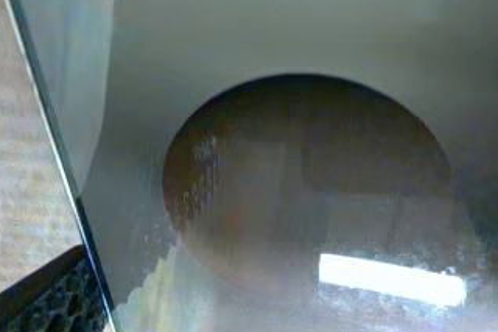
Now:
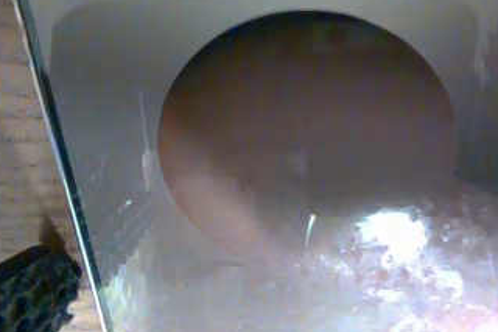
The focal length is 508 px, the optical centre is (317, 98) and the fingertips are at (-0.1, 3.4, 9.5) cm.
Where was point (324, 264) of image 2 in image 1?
[323, 300]
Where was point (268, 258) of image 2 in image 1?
[270, 293]
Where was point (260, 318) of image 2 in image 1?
out of view
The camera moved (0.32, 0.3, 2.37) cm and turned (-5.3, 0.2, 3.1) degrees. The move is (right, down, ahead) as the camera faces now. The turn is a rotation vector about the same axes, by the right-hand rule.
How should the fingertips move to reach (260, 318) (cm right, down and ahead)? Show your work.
Same point in image 1: out of view, so can't triangulate
Depth ≈ 10.3 cm
Right of the camera = (x - centre x) · depth / focal length = (260 - 317) · 10.3 / 508 = -1.2 cm
Down from the camera = (y - centre y) · depth / focal length = (318 - 98) · 10.3 / 508 = 4.5 cm
Offset = (right, down, depth) - fingertips = (-1.2, 4.5, 10.3) - (-0.1, 3.4, 9.5) = (-1.1, 1.1, 0.8) cm
Would closing now pinch that exact spot? maybe
